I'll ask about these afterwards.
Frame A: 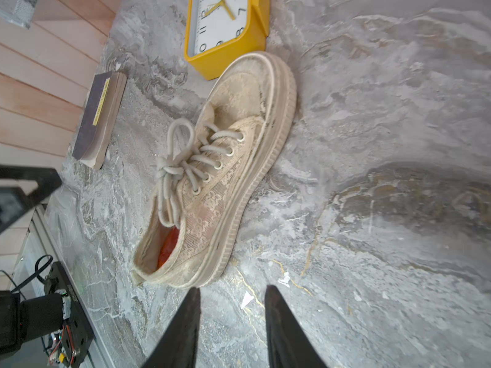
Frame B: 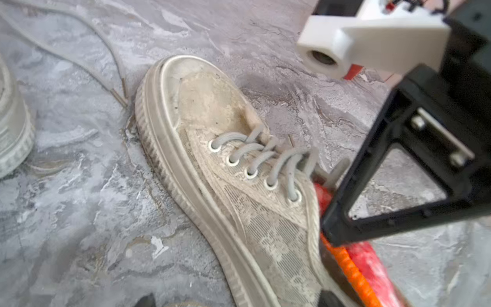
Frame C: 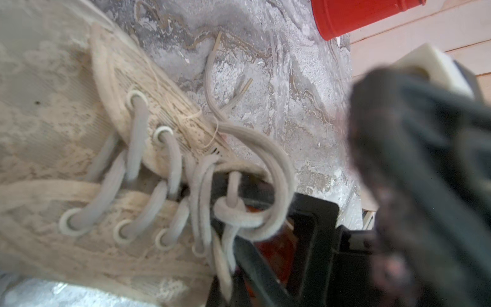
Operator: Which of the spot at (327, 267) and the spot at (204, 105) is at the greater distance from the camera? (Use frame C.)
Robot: spot at (204, 105)
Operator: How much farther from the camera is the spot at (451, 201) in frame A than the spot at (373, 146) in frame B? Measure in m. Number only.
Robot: 0.027
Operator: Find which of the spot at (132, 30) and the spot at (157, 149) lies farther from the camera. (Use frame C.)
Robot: spot at (132, 30)
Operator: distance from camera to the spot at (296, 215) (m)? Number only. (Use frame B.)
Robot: 0.145
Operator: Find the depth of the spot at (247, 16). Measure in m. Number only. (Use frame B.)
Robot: 0.383
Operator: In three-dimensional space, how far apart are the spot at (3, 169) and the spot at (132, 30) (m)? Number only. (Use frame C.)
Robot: 0.095
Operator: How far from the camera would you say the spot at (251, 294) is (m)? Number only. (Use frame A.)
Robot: 0.221
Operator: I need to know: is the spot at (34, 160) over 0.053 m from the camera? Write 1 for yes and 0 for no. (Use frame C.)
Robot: 1
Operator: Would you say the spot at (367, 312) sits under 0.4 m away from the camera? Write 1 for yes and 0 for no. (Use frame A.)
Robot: 1
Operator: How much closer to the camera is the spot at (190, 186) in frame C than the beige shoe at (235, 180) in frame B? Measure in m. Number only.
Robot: 0.073
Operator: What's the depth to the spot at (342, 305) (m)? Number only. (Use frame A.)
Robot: 0.183
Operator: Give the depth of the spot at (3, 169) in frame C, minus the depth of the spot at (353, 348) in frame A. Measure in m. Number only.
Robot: -0.102
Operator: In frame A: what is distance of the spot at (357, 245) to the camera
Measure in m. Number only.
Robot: 0.183
